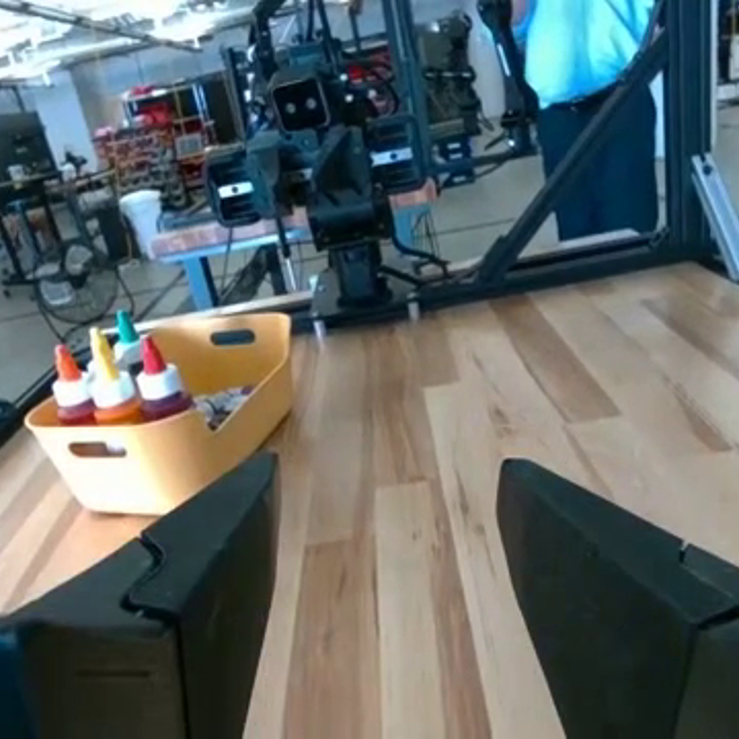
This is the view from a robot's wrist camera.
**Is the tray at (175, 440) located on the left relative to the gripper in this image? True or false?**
True

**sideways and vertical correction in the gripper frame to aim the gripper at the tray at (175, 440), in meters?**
0.119 to the left, 0.132 down

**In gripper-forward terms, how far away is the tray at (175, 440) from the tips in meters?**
0.296

